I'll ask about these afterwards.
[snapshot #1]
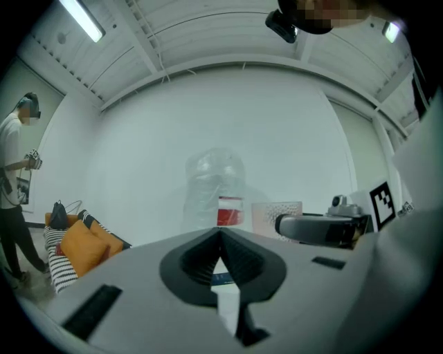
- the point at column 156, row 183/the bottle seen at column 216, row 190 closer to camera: The bottle seen at column 216, row 190.
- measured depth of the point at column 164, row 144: 31 inches.
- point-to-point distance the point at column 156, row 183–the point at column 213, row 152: 23 inches.
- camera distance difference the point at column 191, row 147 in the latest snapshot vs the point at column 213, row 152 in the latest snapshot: 14 inches.
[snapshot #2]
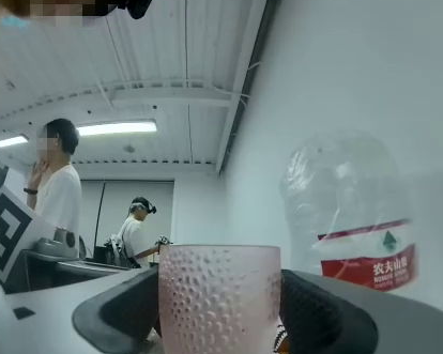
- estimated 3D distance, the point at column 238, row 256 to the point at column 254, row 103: 65 inches.
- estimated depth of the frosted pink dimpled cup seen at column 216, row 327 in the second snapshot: 3 inches.
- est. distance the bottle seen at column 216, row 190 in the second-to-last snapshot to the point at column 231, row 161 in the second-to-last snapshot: 5 inches.
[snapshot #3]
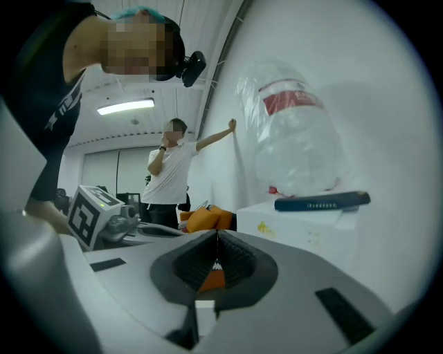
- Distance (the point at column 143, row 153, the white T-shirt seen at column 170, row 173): 114 inches.
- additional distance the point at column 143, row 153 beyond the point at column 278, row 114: 103 inches.
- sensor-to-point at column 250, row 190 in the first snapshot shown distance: 24 inches.
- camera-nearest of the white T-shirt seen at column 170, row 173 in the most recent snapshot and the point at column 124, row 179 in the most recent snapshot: The white T-shirt seen at column 170, row 173 in the most recent snapshot.
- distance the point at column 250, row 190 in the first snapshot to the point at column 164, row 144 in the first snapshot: 30 inches.
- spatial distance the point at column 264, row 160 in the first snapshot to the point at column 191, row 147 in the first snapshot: 20 inches.
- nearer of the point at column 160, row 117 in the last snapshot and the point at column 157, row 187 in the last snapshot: The point at column 157, row 187 in the last snapshot.
